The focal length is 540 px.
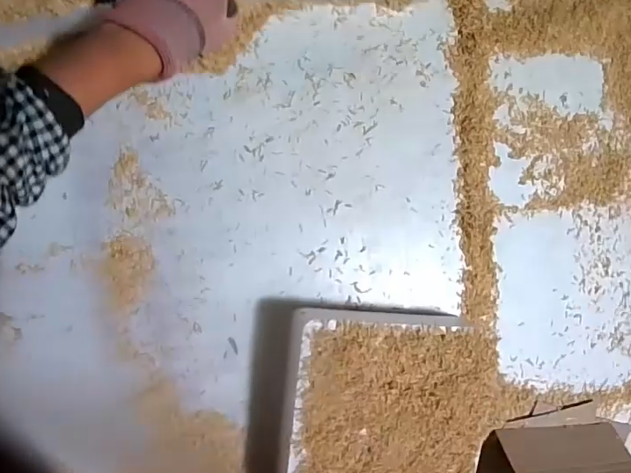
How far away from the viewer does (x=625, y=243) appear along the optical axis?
22.73 inches

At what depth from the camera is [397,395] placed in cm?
44.3

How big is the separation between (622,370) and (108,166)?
624mm

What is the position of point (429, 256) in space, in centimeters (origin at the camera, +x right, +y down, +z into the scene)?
(11.2, 2.0, 52.5)

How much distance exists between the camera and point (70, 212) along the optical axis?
0.456 m

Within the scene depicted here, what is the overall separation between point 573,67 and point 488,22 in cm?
12.5

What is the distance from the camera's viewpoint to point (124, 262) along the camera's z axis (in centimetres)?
46.8

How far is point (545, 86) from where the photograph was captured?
54.9 centimetres

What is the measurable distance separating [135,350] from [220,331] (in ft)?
0.267

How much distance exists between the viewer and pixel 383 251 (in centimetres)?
51.5

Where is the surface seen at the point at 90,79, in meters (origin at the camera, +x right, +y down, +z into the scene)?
(-0.142, -0.098, 0.310)

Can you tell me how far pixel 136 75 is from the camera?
32.2cm

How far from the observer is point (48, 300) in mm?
454

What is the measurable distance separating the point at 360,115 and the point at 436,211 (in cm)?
12.0

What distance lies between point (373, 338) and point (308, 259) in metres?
0.103

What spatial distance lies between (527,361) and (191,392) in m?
0.355

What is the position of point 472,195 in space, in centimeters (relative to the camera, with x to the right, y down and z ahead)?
(15.9, -4.0, 52.9)

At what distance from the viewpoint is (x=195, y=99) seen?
47.6 centimetres
